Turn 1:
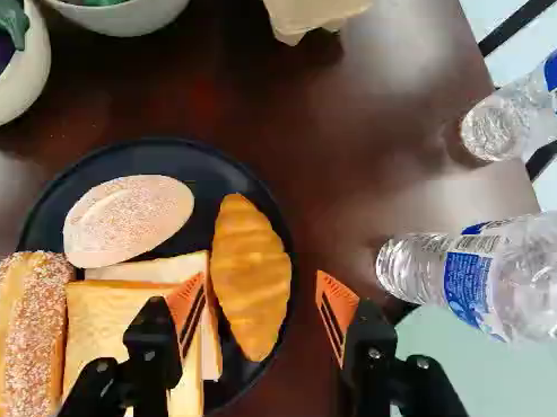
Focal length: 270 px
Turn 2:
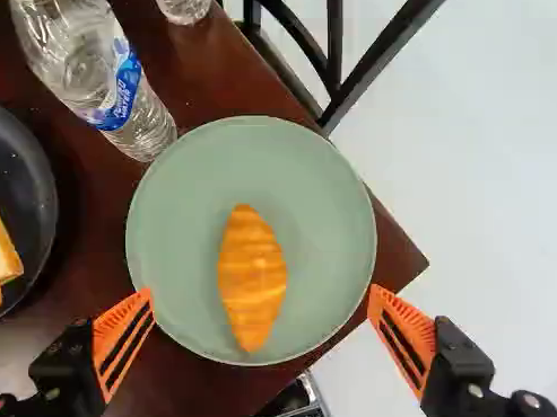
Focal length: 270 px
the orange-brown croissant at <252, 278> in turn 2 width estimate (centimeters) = 6.4
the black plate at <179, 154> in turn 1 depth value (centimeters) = 25.3
